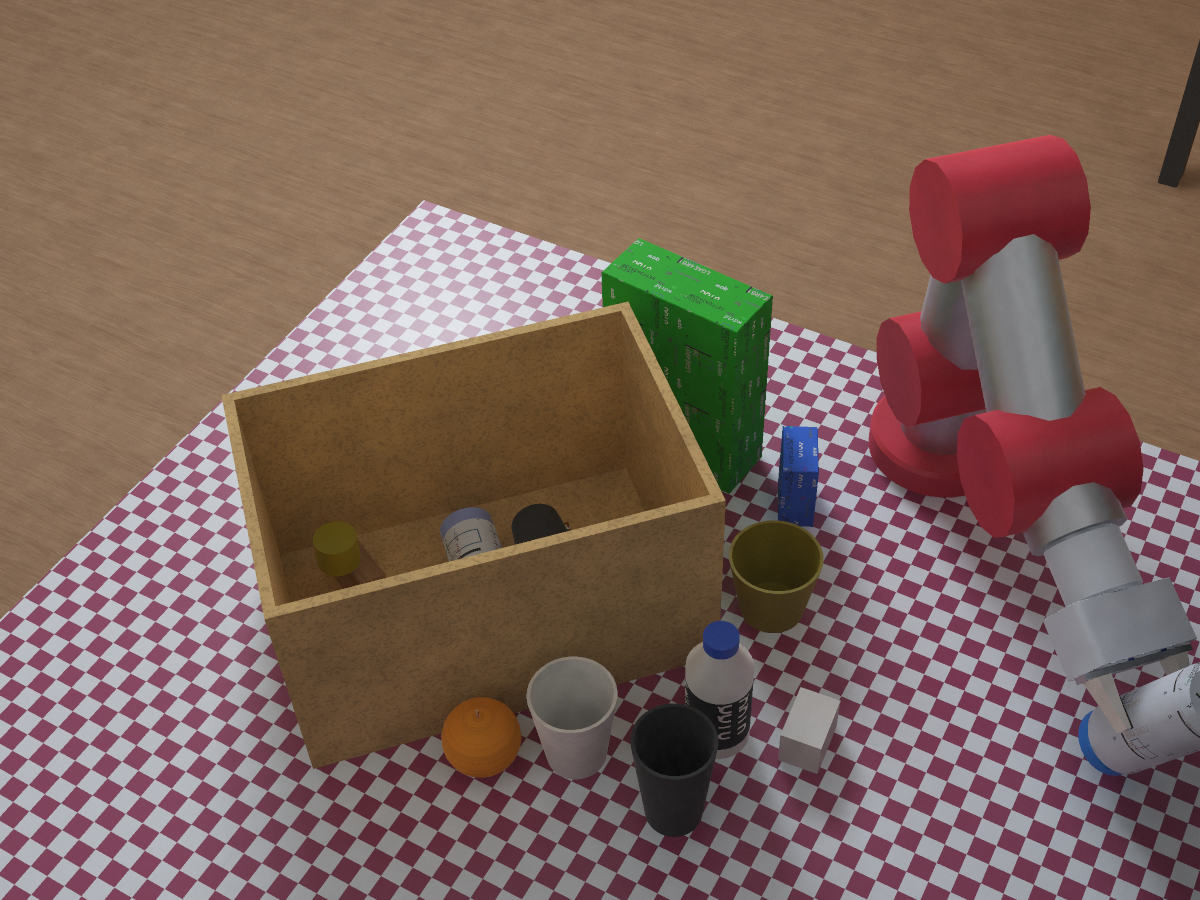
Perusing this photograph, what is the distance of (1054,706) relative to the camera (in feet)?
4.398

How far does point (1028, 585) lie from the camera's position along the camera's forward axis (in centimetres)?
143.4

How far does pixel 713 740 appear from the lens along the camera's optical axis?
1205 millimetres

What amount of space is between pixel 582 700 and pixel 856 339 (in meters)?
1.870

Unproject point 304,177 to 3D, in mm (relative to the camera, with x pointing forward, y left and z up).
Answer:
(3482, 687, 633)

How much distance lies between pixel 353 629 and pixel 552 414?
35.0cm

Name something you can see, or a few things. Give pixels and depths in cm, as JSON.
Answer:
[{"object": "box", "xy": [702, 348], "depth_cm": 140.5}, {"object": "cup", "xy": [573, 707], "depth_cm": 132.0}]

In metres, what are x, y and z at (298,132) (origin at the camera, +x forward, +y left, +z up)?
(3.606, 0.726, 0.764)

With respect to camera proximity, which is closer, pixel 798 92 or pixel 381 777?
pixel 381 777

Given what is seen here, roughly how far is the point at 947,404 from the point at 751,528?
0.224 metres

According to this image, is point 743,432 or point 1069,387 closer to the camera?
point 1069,387

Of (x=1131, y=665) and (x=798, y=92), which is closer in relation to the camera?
(x=1131, y=665)

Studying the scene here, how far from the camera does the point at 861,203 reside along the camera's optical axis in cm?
335.0

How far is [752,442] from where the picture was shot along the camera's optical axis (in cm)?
151.6

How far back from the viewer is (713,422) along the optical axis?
1.465 metres

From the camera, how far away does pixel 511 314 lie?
1722mm

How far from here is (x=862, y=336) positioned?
3054 mm

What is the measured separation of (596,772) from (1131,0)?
128.61 inches
